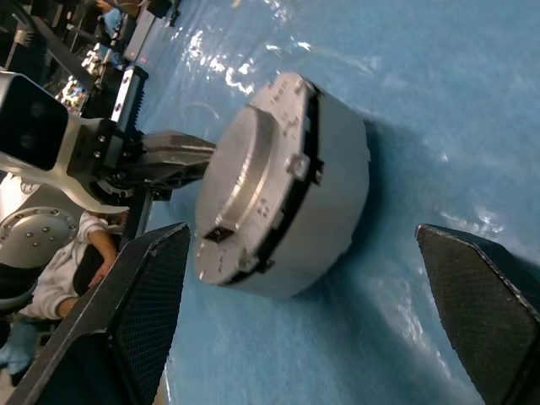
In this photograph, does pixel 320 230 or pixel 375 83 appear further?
pixel 375 83

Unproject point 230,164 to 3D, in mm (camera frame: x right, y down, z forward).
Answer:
(-14, -16, 130)

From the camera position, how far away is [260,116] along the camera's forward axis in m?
0.121

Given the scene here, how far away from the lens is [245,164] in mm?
116

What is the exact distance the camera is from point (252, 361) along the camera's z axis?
0.504ft

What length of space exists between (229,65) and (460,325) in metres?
0.280

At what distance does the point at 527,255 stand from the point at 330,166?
0.058 m

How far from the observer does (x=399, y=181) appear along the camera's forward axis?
0.120 m

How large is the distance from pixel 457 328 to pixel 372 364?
0.122 feet

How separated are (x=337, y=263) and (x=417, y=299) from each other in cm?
3.4

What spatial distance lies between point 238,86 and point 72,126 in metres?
0.128

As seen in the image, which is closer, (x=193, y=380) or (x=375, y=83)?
(x=375, y=83)

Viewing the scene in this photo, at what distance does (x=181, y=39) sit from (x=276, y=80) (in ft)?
1.401

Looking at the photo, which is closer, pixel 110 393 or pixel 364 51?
pixel 110 393

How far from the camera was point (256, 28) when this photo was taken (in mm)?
275

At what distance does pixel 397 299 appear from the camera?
108 millimetres

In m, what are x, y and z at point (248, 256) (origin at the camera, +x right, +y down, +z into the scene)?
(-0.006, 0.018, 0.113)

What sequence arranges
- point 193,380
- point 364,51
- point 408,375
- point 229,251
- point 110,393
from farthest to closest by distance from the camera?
point 193,380 > point 364,51 > point 229,251 > point 408,375 > point 110,393

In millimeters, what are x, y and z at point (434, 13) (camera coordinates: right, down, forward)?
(67, -75, 130)

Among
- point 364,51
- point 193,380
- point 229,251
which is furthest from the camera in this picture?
point 193,380

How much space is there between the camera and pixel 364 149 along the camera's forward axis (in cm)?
12.1

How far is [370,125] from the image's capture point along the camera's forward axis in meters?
0.140

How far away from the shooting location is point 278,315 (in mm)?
149
